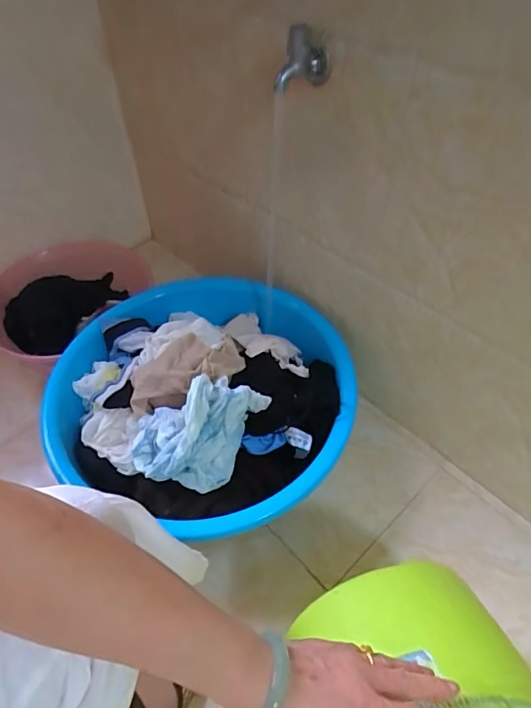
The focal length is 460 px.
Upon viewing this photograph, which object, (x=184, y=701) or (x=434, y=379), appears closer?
(x=184, y=701)

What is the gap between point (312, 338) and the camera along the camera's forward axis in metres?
0.825

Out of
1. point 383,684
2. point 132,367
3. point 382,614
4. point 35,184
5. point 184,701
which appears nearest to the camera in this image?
point 383,684

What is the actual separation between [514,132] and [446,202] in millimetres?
100

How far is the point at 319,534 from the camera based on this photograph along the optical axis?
0.768 meters

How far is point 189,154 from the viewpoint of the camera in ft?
3.745

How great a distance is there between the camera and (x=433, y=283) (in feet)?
2.159

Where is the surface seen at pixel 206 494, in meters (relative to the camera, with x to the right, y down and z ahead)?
(-0.086, 0.203, 0.664)

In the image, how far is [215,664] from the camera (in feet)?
0.915

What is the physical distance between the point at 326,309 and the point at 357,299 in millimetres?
69

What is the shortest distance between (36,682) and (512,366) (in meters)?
0.615

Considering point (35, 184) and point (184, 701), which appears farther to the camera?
point (35, 184)

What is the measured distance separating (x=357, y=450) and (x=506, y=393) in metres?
0.284

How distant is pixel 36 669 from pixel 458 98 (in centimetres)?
62.4

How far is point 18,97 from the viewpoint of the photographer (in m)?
0.851

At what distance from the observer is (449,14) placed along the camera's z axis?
1.658ft

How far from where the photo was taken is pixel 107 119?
0.938 m

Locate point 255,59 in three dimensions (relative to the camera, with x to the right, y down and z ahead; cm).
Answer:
(-1.7, -47.8, 74.9)

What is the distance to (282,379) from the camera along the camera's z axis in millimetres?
762

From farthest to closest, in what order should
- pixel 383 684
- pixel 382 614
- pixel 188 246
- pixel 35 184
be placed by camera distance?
pixel 188 246 > pixel 35 184 > pixel 382 614 > pixel 383 684

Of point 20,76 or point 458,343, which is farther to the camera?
point 20,76

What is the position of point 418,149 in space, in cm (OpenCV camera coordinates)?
(18.7, -25.0, 56.7)

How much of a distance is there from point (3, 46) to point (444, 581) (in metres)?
0.978
